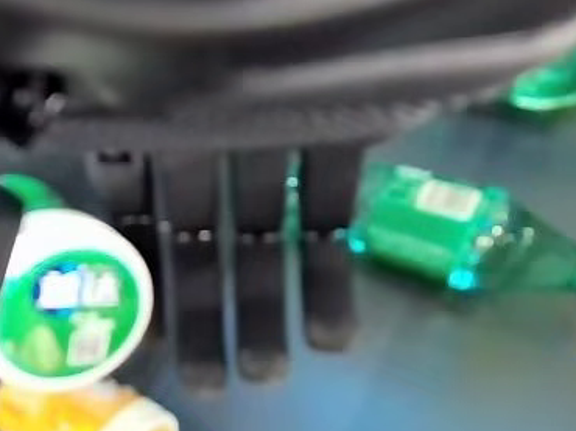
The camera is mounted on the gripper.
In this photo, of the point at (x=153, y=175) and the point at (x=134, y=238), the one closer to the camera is the point at (x=153, y=175).
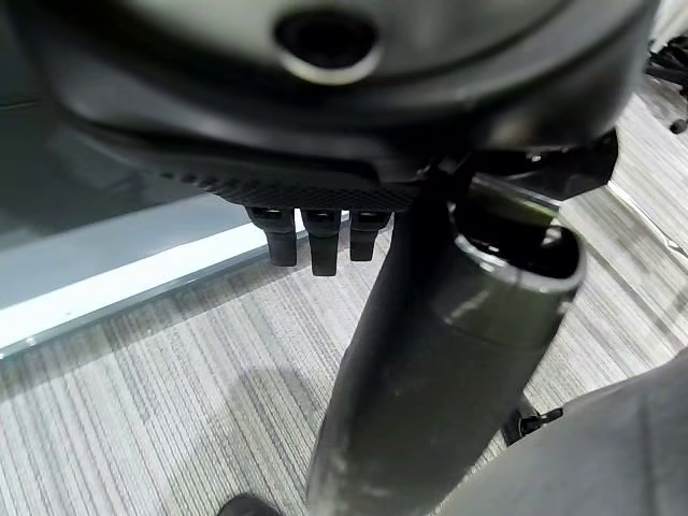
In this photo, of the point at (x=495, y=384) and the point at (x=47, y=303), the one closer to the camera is the point at (x=495, y=384).
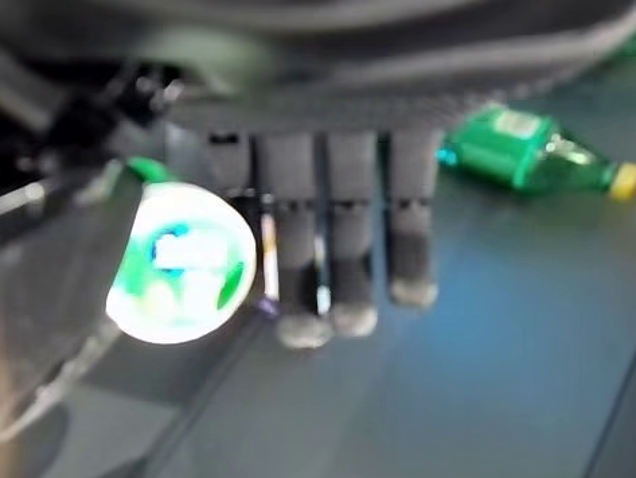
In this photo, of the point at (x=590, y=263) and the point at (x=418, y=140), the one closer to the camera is the point at (x=418, y=140).
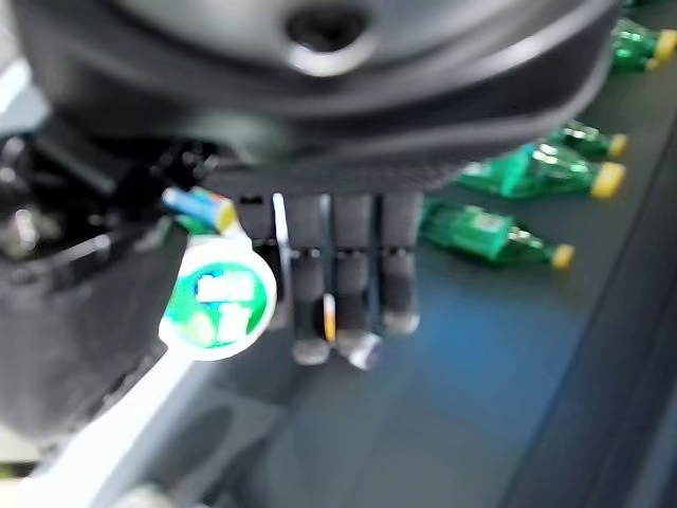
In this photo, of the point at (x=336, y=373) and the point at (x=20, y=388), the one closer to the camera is the point at (x=20, y=388).
